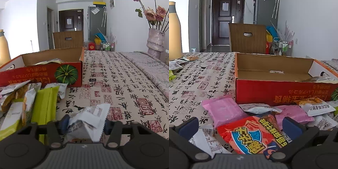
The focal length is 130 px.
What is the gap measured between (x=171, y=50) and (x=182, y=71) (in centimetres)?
20.2

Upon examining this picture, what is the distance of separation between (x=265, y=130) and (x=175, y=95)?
0.845ft

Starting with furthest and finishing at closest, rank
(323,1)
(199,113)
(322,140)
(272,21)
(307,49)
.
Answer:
(272,21) > (307,49) > (323,1) > (199,113) > (322,140)

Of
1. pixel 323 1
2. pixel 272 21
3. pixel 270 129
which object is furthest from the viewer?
pixel 272 21

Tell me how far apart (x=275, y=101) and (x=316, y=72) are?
28.7cm

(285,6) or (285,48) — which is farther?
(285,6)

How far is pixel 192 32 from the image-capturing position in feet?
8.583

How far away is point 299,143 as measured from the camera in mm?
71

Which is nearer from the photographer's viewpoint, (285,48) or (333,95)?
(333,95)

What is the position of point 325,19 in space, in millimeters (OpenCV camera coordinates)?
(817, -715, 1167)

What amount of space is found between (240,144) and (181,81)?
1.036 feet

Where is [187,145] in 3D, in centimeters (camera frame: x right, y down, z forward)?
(-3.7, 3.5, 6.2)

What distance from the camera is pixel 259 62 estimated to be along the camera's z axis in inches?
19.27

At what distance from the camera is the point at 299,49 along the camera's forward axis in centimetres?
187.6

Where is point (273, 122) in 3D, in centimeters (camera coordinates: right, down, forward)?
(3.5, 6.4, 21.4)

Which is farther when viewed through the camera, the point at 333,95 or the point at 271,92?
the point at 333,95

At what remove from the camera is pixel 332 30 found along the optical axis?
1092 mm

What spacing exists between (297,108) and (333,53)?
46.05 inches

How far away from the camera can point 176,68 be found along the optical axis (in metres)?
0.434

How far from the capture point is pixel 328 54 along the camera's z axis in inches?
46.96

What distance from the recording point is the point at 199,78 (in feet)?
1.363

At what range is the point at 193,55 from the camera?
66.7cm

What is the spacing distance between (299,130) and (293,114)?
0.142m
